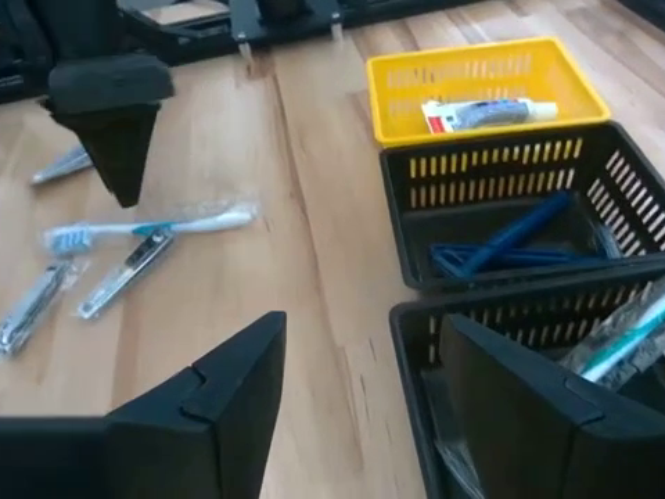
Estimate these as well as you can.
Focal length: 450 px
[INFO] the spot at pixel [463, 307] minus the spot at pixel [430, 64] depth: -14.8 centimeters
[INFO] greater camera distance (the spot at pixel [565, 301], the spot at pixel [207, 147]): The spot at pixel [207, 147]
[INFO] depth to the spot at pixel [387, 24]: 52.3 centimeters
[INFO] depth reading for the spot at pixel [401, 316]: 21.8 centimeters
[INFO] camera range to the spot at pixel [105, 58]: 23.5 centimeters
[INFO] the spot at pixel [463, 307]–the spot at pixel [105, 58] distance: 22.4 centimeters
